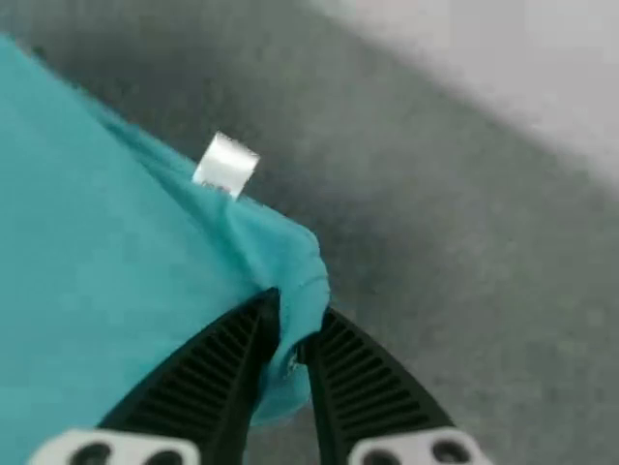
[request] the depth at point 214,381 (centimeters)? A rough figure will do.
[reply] 9 cm
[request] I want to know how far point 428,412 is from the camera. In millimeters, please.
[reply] 85 mm
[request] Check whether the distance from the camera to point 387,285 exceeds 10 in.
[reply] Yes
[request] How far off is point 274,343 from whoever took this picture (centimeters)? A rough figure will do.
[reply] 12 cm
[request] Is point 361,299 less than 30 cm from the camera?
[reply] No
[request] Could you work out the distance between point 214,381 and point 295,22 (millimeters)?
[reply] 388 mm
